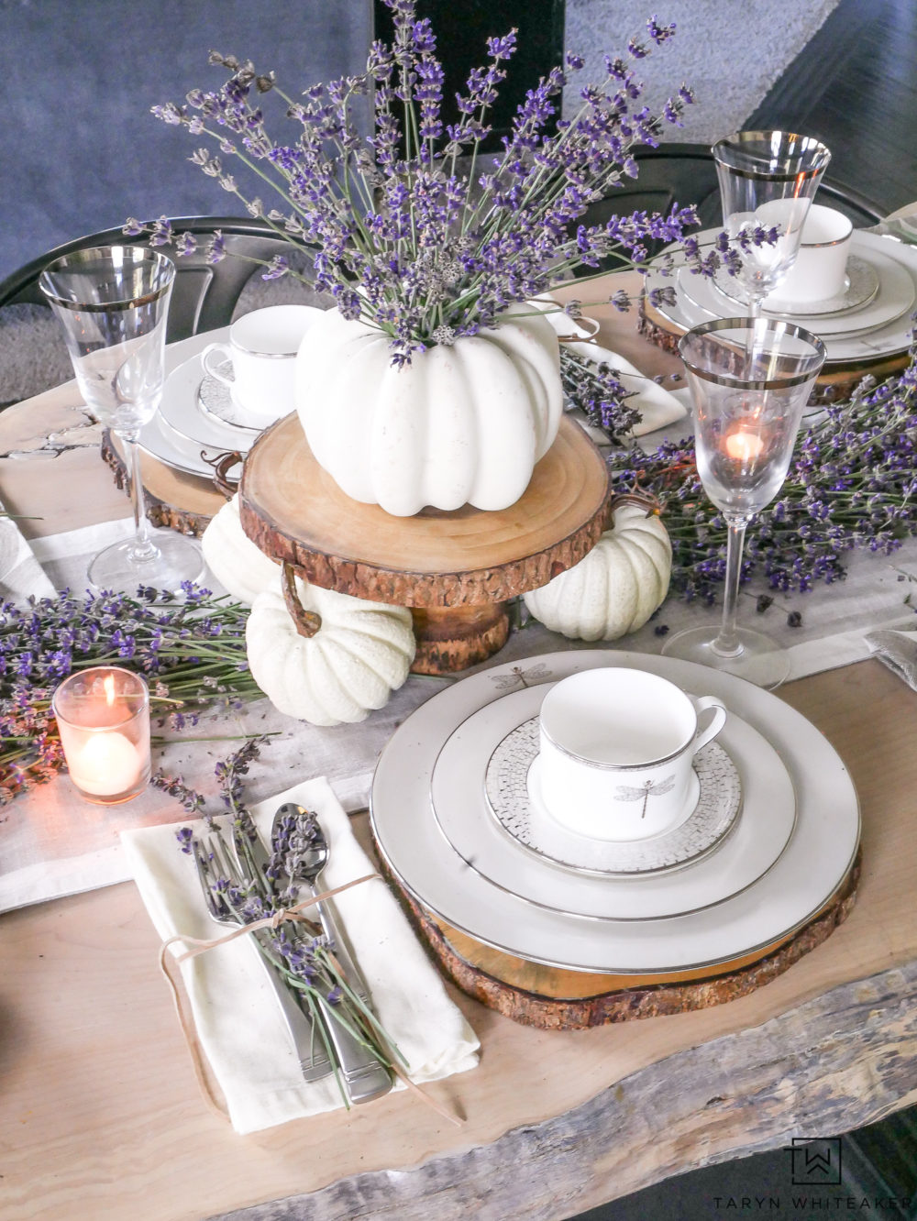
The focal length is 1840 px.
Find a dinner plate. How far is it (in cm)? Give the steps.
Position in the image: (615, 938)
Edges: (370, 813), (854, 850)
Span in the image = sqrt((854 - 370)^2 + (850 - 813)^2) = 485 px
Real span: about 27.0 cm
Depth = focal length * real span / span in the image = 1840 * 27.0 / 485 = 102.4 cm
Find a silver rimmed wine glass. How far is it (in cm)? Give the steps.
Position in the image: (744, 460)
Edges: (733, 673), (751, 321)
Span in the image = sqrt((751 - 733)^2 + (673 - 321)^2) = 352 px
Real span: about 22.3 cm
Depth = focal length * real span / span in the image = 1840 * 22.3 / 352 = 116.6 cm
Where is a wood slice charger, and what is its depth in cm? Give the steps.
Position in the image: (612, 992)
Edges: (451, 977), (846, 915)
Span in the image = sqrt((846 - 451)^2 + (977 - 915)^2) = 400 px
Real span: about 21.6 cm
Depth = focal length * real span / span in the image = 1840 * 21.6 / 400 = 99.4 cm
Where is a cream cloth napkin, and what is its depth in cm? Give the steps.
Position in the image: (250, 999)
Edges: (121, 838), (441, 1077)
Span in the image = sqrt((441 - 121)^2 + (1077 - 838)^2) = 399 px
Real span: about 21.7 cm
Depth = focal length * real span / span in the image = 1840 * 21.7 / 399 = 100.1 cm
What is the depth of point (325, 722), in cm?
117.9
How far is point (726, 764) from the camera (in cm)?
108.3
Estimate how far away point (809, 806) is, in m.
1.069
